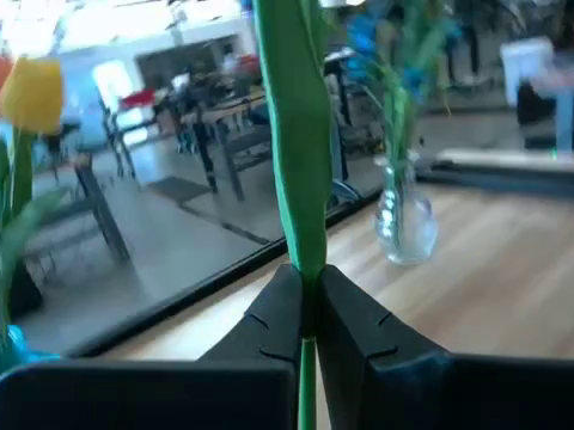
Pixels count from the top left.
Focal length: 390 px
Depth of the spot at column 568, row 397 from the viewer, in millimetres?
37 mm
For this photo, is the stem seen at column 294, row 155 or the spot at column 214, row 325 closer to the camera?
the stem seen at column 294, row 155
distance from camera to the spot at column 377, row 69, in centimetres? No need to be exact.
39 cm
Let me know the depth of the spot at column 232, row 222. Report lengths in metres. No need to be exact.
3.31 m
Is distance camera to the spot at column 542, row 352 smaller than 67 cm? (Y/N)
Y
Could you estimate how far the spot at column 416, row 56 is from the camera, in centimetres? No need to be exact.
37 cm
